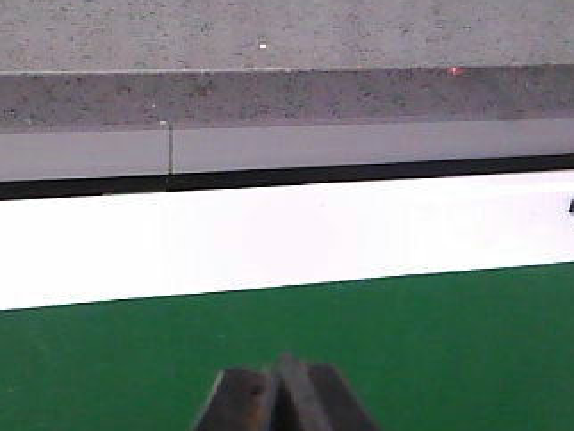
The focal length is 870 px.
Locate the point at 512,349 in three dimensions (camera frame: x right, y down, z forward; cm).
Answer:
(10.5, 6.3, 40.9)

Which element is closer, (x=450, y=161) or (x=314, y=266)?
(x=314, y=266)

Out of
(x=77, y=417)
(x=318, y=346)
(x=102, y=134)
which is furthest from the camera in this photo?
(x=102, y=134)

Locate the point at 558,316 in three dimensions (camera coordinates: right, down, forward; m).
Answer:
(0.132, 0.049, 0.429)

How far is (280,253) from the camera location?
1.837ft

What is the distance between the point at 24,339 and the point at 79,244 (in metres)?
0.16

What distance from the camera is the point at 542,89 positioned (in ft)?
1.98

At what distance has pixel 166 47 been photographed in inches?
22.29

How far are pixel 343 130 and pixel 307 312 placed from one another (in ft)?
0.70

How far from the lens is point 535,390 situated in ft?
1.28

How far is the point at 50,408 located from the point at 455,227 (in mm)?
327

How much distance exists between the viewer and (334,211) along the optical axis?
0.60m

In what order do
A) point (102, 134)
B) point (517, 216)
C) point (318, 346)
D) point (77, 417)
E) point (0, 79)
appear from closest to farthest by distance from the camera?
point (77, 417) → point (318, 346) → point (0, 79) → point (102, 134) → point (517, 216)

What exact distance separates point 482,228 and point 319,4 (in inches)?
7.86

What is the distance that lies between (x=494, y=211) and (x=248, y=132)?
0.596 ft

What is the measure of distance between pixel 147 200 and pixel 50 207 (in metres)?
0.06

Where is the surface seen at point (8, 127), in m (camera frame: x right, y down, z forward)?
(-0.175, -0.055, 0.547)

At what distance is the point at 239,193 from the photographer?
0.61 m

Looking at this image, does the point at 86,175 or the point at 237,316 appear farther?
the point at 86,175

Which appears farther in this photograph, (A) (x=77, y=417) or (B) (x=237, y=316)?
(B) (x=237, y=316)

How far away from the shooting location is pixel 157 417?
0.36 m

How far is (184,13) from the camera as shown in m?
0.61

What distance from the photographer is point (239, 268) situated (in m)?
0.55
